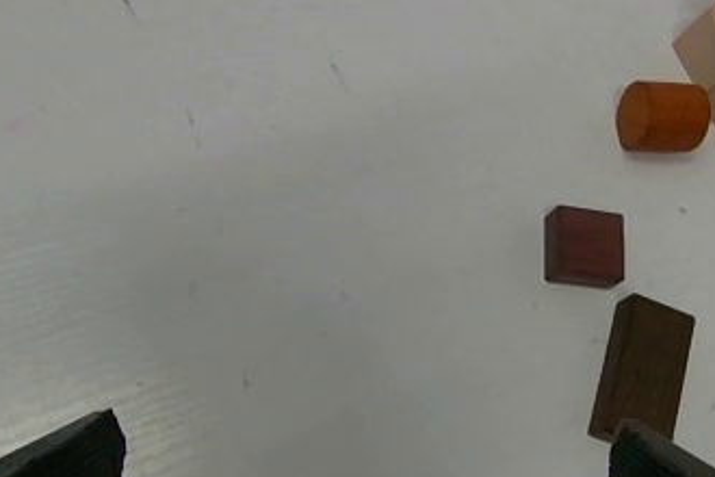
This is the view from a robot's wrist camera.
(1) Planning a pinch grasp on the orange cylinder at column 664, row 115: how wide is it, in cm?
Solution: About 3.7 centimeters, judging by the image.
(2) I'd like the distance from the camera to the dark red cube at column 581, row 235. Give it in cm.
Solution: The dark red cube at column 581, row 235 sits about 34.1 centimeters away.
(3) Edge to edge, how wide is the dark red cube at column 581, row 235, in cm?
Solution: About 3.3 centimeters.
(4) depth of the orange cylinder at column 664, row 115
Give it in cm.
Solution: Its depth is about 35.0 centimeters.
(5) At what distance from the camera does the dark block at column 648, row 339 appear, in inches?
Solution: Somewhere near 13.3 inches.
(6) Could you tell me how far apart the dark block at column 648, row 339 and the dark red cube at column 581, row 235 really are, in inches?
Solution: Close to 1.9 inches.
